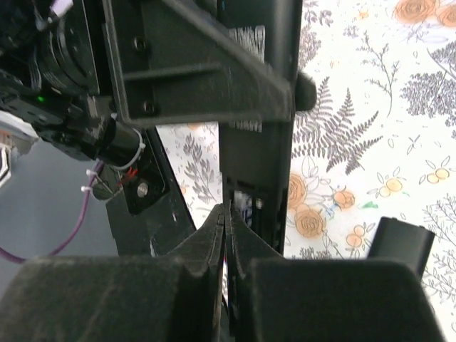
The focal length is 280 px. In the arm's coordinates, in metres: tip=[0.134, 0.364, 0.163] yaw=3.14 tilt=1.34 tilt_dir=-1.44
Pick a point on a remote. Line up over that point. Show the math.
Remote: at (260, 164)
Spot straight below the gripper: (302, 251)
Gap right in the image ~ 0.029 m (measured parallel to the ground, though from here the point appears left of the landing spot)
Gap up in the image ~ 0.013 m
Image right, in the arm's axes = (cos(yaw), sin(yaw)) = (cos(3.14), sin(3.14)) = (-1.000, 0.002)
Image up, in the arm's axes = (-sin(yaw), cos(yaw)) = (-0.002, -1.000)
Move = gap right * image right + gap up * image up = 0.029 * (-1.000, 0.002) + 0.013 * (-0.002, -1.000) = (-0.029, -0.013) m
Target = tip + move = (0.134, 0.364) + (-0.029, -0.013) = (0.105, 0.351) m
Distance to move = sqrt((-0.029)**2 + (-0.013)**2) = 0.032 m
Already lined up (within 0.02 m)? 0.032 >= 0.02, so no
